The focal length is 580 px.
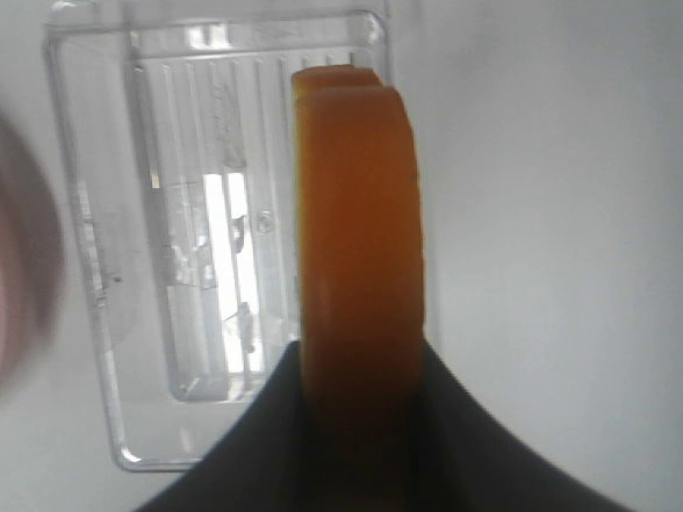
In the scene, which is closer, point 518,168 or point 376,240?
point 376,240

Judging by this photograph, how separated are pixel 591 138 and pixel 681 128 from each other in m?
0.038

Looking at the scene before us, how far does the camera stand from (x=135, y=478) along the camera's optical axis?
1.055 ft

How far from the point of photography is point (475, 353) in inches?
11.43

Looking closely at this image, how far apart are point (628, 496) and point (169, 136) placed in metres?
0.289

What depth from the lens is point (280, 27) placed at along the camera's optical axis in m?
0.253

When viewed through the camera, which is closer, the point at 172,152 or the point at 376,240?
the point at 376,240

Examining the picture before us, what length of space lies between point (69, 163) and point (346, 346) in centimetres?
23.6

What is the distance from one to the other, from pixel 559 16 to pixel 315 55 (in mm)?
108

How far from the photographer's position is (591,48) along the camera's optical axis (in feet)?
0.830

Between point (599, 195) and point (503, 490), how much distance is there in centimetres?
23.1

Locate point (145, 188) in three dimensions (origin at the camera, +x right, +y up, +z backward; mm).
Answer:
(-95, 33, -282)

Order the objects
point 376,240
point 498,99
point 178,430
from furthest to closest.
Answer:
point 178,430 > point 498,99 > point 376,240

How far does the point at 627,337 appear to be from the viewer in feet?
0.927

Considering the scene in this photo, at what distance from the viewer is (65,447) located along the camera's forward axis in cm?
32.0

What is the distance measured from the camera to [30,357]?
0.309m

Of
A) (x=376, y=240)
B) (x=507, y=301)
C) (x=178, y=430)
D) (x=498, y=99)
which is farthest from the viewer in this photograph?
(x=178, y=430)

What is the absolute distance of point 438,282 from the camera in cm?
28.3

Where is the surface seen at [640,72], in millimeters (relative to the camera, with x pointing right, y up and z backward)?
(132, 81, -254)

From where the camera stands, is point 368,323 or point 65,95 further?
point 65,95

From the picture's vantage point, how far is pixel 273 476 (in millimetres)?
73

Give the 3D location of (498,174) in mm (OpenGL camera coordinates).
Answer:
(73, 38, -269)

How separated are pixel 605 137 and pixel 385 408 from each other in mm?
218
